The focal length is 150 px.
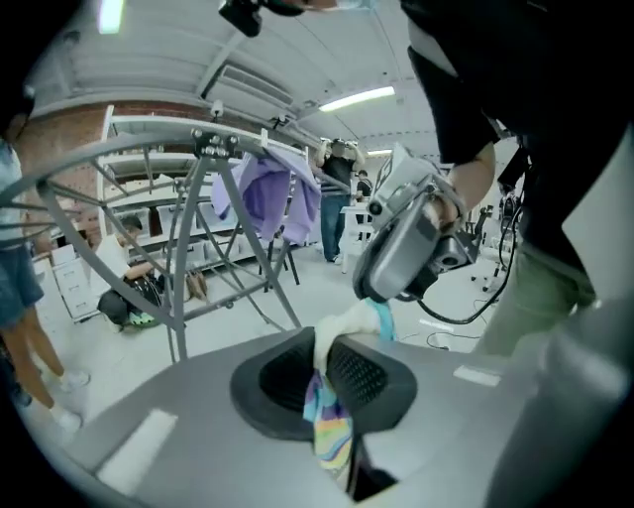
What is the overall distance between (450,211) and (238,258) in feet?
6.924

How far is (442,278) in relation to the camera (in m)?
1.535

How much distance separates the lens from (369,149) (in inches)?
151.56

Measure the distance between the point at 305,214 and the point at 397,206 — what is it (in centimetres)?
28.7

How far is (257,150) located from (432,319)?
138.6 cm

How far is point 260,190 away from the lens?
51.5 cm

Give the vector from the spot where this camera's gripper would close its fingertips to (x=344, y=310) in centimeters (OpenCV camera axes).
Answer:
(20.9, 38.3, 101.1)

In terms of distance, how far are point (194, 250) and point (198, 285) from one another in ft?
1.517

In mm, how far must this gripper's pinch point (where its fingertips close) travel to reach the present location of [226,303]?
329

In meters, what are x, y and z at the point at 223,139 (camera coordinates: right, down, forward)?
(-0.177, -0.219, 0.217)

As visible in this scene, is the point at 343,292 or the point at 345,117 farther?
the point at 345,117

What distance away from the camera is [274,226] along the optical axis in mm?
538

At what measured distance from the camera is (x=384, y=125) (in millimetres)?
2732

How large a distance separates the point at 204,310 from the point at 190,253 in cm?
148.0

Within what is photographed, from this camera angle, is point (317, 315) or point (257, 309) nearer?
point (257, 309)

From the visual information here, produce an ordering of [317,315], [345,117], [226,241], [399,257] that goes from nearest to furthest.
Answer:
[399,257] < [317,315] < [226,241] < [345,117]

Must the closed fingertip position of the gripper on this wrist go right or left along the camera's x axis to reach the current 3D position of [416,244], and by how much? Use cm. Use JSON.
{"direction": "right", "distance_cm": 7.2}

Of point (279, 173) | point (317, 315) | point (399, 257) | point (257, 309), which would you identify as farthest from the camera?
point (317, 315)

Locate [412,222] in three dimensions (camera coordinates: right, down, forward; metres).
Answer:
(0.081, -0.026, 0.112)

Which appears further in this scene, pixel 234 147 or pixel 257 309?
pixel 257 309

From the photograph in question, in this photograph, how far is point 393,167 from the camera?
14.5 cm

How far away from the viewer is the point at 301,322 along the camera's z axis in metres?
0.992

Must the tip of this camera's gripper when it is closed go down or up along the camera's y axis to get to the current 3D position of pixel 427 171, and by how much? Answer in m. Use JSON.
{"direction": "up", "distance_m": 0.142}

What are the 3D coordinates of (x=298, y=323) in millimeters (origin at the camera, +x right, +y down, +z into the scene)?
(-66, 259, 526)

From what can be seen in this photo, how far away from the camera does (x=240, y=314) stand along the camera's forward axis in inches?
41.20

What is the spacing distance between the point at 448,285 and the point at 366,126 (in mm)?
3785

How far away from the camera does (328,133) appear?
3.369 metres
